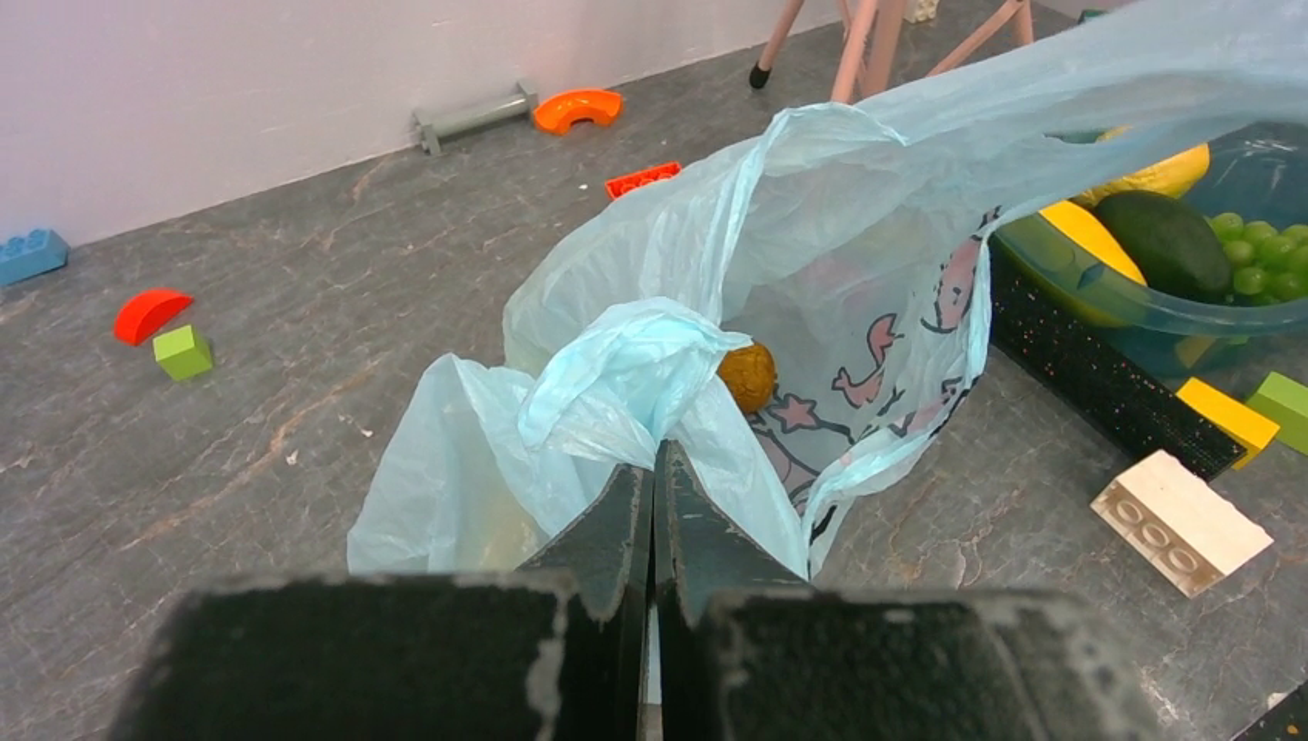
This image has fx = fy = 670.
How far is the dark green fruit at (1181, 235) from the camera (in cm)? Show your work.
Real size ~ 5.3 cm
Opposite edges: (1139, 268), (1204, 218)
Size in pixels = sqrt((1204 - 1139)**2 + (268 - 218)**2) = 82 px
Depth = focal length * real size / size in pixels = 670 * 5.3 / 82 = 43.3 cm
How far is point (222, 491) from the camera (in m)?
0.409
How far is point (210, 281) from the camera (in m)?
0.531
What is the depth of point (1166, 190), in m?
0.496
